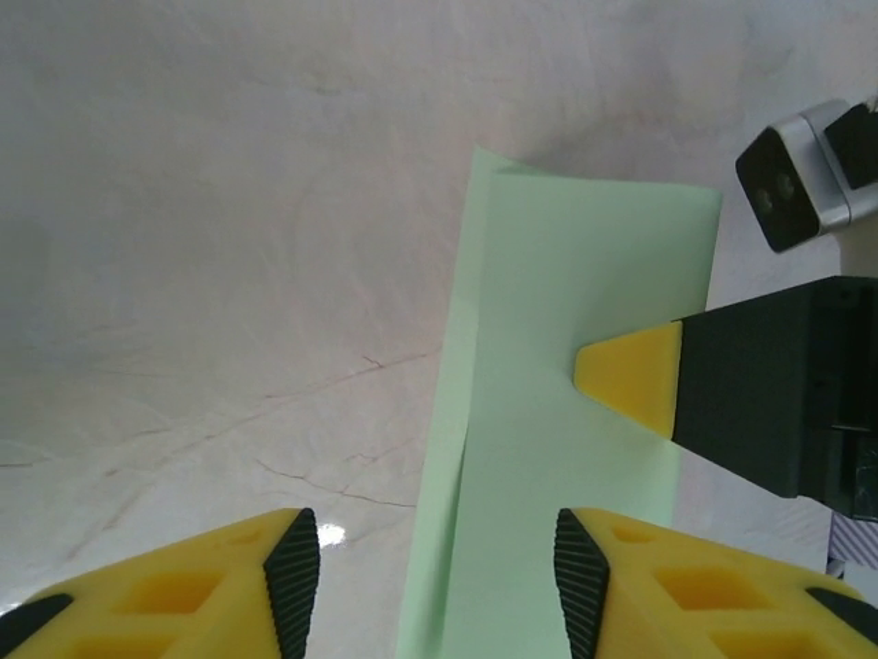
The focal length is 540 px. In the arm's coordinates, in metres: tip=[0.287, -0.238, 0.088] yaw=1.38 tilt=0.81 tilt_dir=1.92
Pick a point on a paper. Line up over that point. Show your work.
Paper: pixel (568, 264)
Spot straight below the gripper: (260, 450)
Gap right in the picture: about 0.108 m
Gap up in the picture: about 0.051 m
Picture right, in the arm's axes = (cos(yaw), sin(yaw)) = (cos(1.38), sin(1.38)) = (0.190, 0.982)
Picture up, in the arm's axes = (-sin(yaw), cos(yaw)) = (-0.982, 0.190)
Move = gap right * picture right + gap up * picture up = 0.108 * (0.190, 0.982) + 0.051 * (-0.982, 0.190) = (-0.030, 0.116) m
Goal = tip + move = (0.287, -0.238) + (-0.030, 0.116) = (0.257, -0.122) m
Distance to move = sqrt((-0.030)^2 + 0.116^2) = 0.120 m
Lined up before moving (within 0.02 m)? 0.120 >= 0.02, so no
